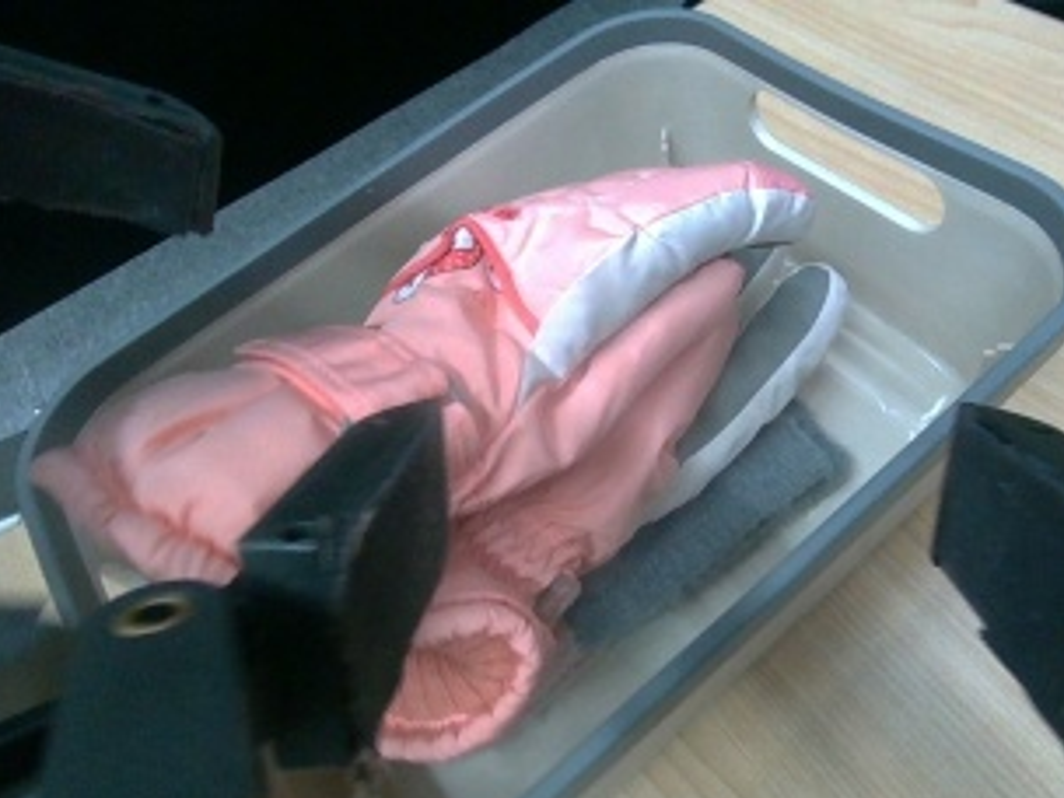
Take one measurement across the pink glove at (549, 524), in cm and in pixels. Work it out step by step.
Actual size ≈ 14.8 cm
Endpoints: (397, 759), (721, 260)
Size in the image = √((721 − 397)² + (759 − 260)²) = 595 px
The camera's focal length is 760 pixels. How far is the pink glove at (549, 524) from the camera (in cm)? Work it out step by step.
Depth = focal length × actual size / size in the image = 760 × 14.8 / 595 = 18.9 cm
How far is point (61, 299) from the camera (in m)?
1.160
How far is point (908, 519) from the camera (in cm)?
25.3
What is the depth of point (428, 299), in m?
0.172
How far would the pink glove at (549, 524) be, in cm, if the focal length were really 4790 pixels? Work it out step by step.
Depth = focal length × actual size / size in the image = 4790 × 14.8 / 595 = 119.1 cm
